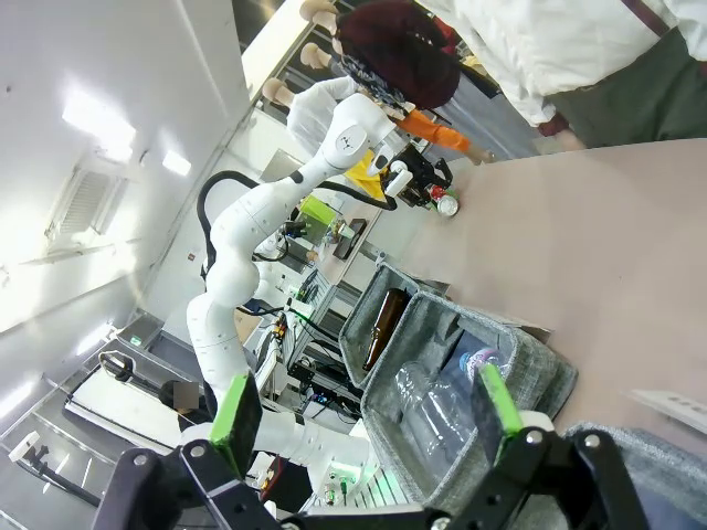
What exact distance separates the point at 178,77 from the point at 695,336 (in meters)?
3.564

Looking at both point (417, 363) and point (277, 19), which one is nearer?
point (417, 363)

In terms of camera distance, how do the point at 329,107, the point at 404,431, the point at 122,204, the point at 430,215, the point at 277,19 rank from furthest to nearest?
the point at 277,19, the point at 122,204, the point at 329,107, the point at 430,215, the point at 404,431

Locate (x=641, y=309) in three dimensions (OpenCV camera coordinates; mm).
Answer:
(305, 39, 351)

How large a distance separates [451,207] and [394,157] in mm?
177

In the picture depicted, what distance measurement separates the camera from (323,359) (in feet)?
8.423

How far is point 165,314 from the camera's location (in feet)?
17.279

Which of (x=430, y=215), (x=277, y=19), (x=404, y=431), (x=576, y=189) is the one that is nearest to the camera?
(x=576, y=189)

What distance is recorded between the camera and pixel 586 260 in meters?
0.466

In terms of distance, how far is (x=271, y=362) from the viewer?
2476 millimetres

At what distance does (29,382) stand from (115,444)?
101.7 centimetres

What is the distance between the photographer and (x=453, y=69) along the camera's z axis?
177.0 cm

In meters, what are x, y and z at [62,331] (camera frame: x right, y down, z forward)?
(-2.811, 0.562, 3.123)

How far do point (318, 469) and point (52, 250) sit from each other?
2.674 metres

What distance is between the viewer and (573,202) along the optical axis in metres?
0.541

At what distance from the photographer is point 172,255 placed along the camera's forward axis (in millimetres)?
5157

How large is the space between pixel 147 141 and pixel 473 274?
3.258 metres

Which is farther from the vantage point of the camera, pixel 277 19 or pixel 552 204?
pixel 277 19

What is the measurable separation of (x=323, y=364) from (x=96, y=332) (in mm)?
3185

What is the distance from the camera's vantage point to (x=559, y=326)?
0.458 m

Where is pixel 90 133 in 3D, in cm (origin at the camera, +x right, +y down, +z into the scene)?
(-173.9, -92.2, 212.8)

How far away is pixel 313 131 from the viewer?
2315 mm
